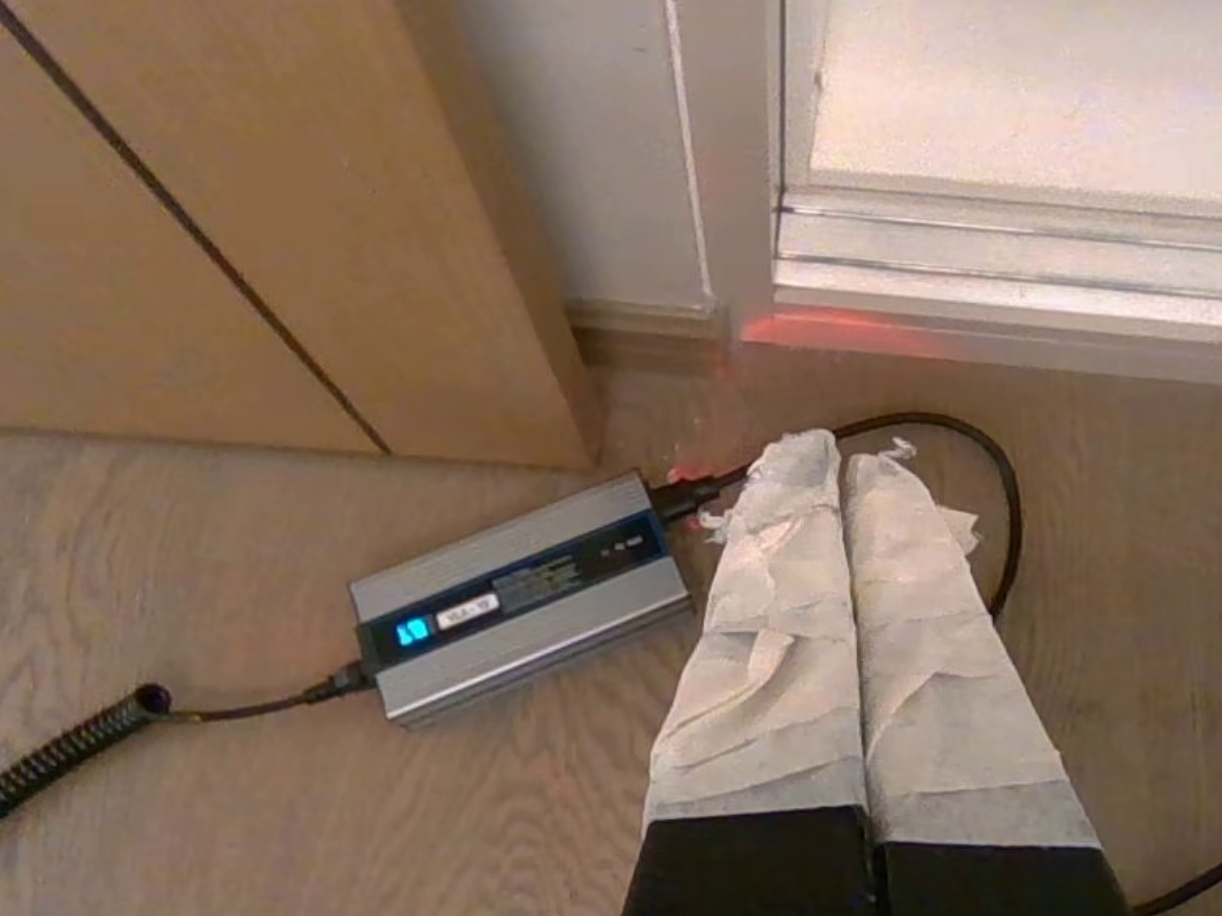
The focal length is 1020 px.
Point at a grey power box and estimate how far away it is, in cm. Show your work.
Pixel: (478, 614)
Opposite edges: (363, 661), (667, 541)
Size in pixels = √((667 - 363)² + (661 - 541)²) = 327 px
Physical size ≈ 22.2 cm
Distance from the camera = focal length · physical size / size in pixels = 1020 · 22.2 / 327 = 69.2 cm
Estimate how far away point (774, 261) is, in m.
0.750
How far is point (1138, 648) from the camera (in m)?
0.731
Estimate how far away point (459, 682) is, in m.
0.687
